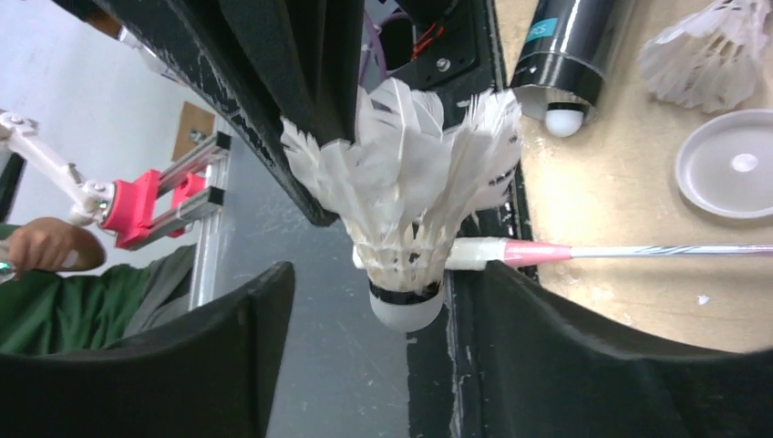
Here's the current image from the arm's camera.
the depth at the shuttlecock @ (404, 182)?
Approximately 0.098 m.
How far away from the fingertips is the white round lid @ (726, 154)?
Approximately 0.233 m.
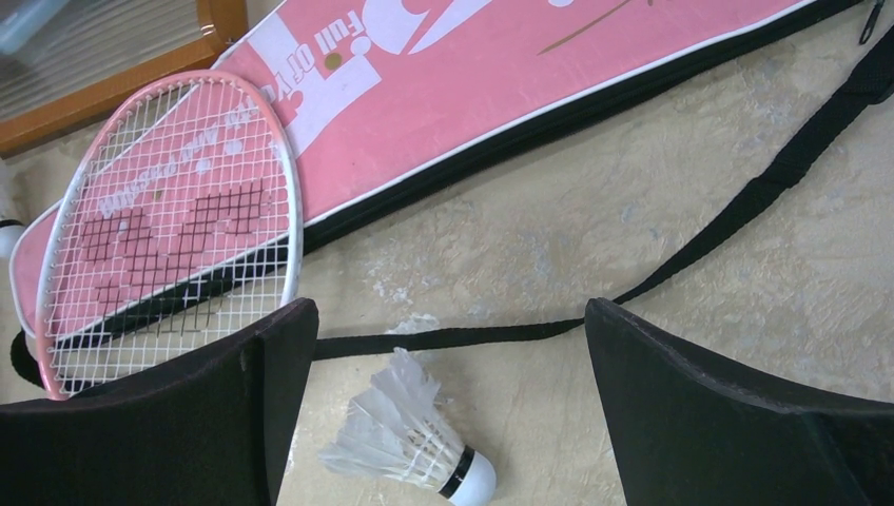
the depth at the black strap @ (867, 89)?
Approximately 0.221 m.
How far away from the fingertips is the shuttlecock @ (399, 443)?
Approximately 0.088 m.
